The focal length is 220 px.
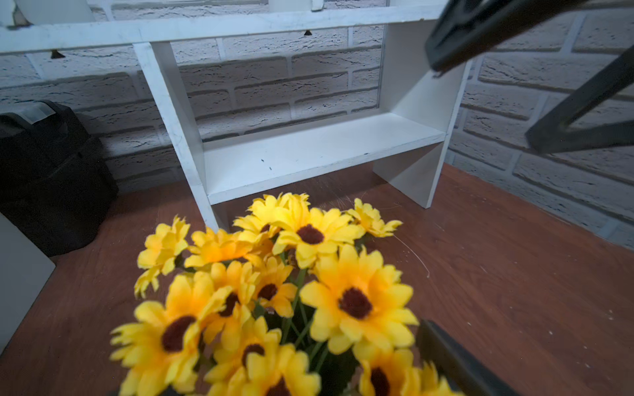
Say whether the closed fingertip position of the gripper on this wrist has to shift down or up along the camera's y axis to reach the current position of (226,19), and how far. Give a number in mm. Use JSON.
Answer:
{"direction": "up", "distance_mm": 175}

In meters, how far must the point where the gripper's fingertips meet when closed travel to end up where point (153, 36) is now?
0.195

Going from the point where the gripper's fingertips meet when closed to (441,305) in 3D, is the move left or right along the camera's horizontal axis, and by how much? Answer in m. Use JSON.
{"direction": "right", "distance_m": 0.144}

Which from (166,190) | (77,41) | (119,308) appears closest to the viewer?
(77,41)

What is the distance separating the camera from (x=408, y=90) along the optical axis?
0.384m

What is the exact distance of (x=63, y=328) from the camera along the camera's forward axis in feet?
0.821

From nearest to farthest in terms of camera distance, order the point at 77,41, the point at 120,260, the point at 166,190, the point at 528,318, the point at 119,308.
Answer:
1. the point at 77,41
2. the point at 528,318
3. the point at 119,308
4. the point at 120,260
5. the point at 166,190

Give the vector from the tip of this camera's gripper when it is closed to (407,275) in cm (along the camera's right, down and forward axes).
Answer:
(12.0, 3.7, 18.6)

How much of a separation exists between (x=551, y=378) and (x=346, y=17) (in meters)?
0.349

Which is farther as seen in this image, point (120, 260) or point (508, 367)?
point (120, 260)

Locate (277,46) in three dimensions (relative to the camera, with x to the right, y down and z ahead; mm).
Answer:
(-83, -336, 512)

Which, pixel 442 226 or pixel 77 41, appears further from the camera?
pixel 442 226

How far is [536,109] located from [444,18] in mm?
508

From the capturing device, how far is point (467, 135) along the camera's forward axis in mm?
537

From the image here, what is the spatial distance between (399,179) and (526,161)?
0.846ft

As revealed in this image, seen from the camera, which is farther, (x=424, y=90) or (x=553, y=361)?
(x=424, y=90)

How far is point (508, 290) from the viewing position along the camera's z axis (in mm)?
260

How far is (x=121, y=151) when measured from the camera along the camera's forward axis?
0.474 meters

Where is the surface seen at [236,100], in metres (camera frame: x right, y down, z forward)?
(-0.184, -0.227, 0.534)

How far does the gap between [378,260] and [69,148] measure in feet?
1.683

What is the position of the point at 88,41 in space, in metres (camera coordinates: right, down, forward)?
(-0.139, -0.093, 0.137)

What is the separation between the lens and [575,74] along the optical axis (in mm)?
350

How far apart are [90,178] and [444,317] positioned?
1.896 ft

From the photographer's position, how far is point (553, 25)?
35.9 centimetres

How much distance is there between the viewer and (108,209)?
426 millimetres

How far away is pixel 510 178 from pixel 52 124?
849mm

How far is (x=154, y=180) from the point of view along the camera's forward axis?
1.703ft
